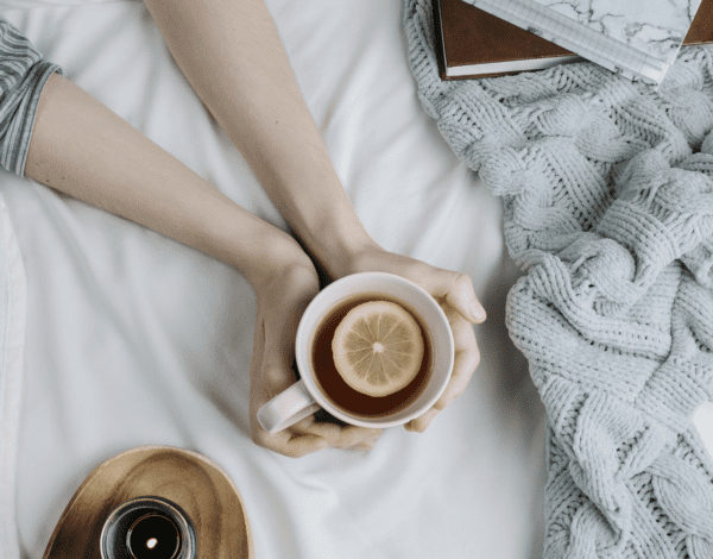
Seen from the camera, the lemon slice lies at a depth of 43.1 cm.
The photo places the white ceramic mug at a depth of 42.8 cm.
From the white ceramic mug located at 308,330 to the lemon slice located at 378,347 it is 4.2 cm.
